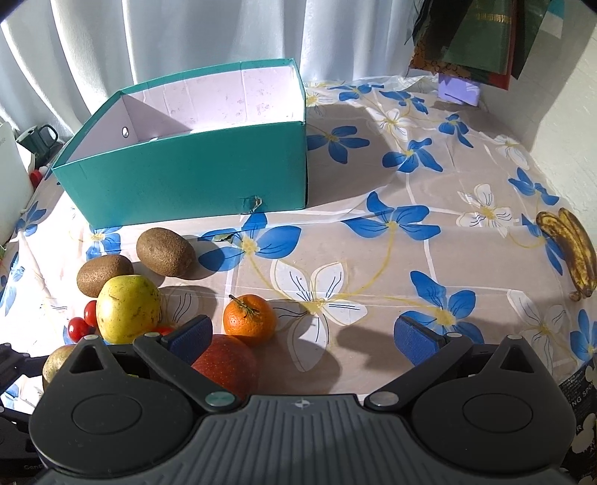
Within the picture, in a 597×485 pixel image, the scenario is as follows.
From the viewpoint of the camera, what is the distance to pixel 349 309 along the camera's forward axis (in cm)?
23.7

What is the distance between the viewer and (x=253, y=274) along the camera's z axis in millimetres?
258

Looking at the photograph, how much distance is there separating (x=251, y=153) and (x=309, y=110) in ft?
0.858

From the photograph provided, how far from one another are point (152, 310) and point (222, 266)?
84 mm

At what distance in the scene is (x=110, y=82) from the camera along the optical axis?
1.250 ft

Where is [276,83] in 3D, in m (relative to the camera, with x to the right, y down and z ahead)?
(-0.038, -0.250, 0.361)

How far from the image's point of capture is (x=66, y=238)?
0.287 meters

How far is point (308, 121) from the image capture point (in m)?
0.414

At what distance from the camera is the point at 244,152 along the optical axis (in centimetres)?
23.2

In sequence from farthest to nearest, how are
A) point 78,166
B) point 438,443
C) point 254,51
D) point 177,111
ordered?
point 254,51 > point 177,111 > point 78,166 > point 438,443

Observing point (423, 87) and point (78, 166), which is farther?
point (423, 87)

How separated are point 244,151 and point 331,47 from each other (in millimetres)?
404

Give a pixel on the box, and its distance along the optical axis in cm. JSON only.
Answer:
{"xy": [186, 186], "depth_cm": 25.6}

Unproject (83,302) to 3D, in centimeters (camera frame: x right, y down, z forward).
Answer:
(-24.2, 5.7, 23.5)

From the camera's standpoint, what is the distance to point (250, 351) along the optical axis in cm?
17.9

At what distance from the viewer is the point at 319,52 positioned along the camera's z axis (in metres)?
0.460

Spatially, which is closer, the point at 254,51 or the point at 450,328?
the point at 450,328

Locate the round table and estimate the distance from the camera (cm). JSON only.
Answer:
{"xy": [429, 231], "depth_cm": 28.5}

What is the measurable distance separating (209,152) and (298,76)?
159mm
